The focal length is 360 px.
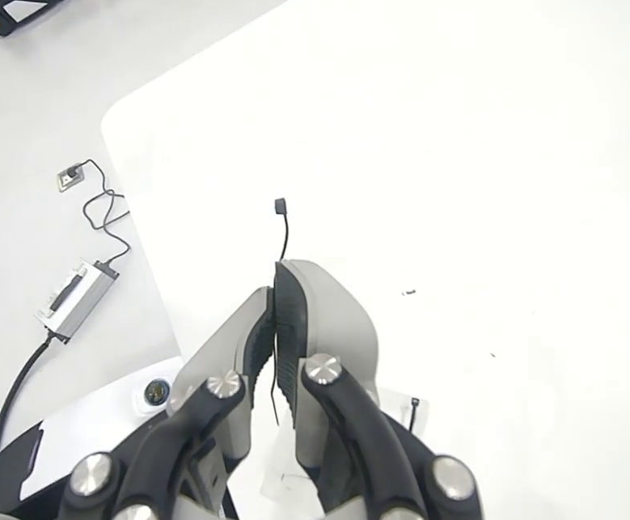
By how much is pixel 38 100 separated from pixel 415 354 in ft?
7.663

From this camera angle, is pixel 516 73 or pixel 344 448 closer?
pixel 344 448

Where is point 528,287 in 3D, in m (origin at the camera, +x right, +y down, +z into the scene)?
(0.169, 0.024, 0.312)

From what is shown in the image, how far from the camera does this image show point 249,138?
17.43 inches

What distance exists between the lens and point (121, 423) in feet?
1.970

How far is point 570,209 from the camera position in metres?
0.338

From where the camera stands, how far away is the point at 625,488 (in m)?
0.243

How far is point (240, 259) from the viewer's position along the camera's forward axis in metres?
0.366

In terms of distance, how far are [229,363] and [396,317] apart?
24.4 cm

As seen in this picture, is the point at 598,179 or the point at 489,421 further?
the point at 598,179

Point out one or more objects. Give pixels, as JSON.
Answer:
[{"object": "zip tie", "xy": [281, 205]}]

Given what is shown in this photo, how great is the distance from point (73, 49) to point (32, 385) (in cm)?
186.7

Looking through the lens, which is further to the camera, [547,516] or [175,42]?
[175,42]

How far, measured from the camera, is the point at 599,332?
28.8 centimetres

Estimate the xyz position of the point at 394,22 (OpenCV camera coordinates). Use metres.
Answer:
(0.096, -0.300, 0.493)

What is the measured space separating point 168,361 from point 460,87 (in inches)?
25.06

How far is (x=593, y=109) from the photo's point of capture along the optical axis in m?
0.381

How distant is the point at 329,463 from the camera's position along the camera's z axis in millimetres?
82
